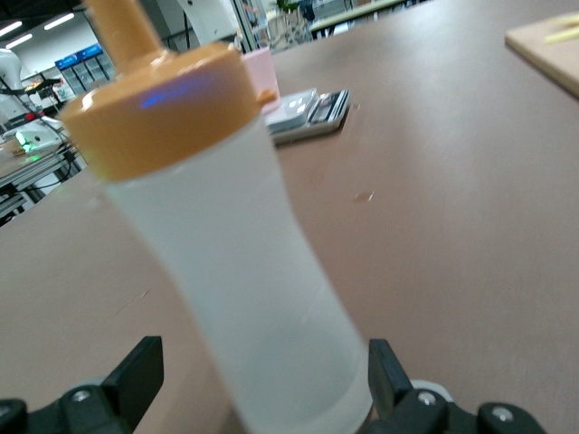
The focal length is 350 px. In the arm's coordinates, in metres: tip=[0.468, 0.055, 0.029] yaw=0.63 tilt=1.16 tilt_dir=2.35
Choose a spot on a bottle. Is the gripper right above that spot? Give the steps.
Bottle: pixel (174, 139)
Going straight down, the gripper lands at: (268, 345)
Error right in the image ~ 0.017 m (as if seen from straight overhead; perspective puts the point's pixel left of the landing spot)
Error up in the image ~ -0.024 m (as if seen from straight overhead; perspective puts the point's pixel above the landing spot)
Image right, in the arm's axes = (cos(yaw), sin(yaw)) = (cos(0.63), sin(0.63)) = (0.808, 0.589)
Image up, in the arm's axes = (-sin(yaw), cos(yaw)) = (-0.589, 0.808)
Move = error right * image right + error up * image up = 0.017 * (0.808, 0.589) + (-0.024) * (-0.589, 0.808) = (0.028, -0.009) m
New position = tip + move = (0.468, 0.055) + (0.028, -0.009) = (0.496, 0.046) m
Distance to move = sqrt(0.028**2 + (-0.009)**2) = 0.029 m
Lined up (within 0.02 m)? 0.029 >= 0.02, so no
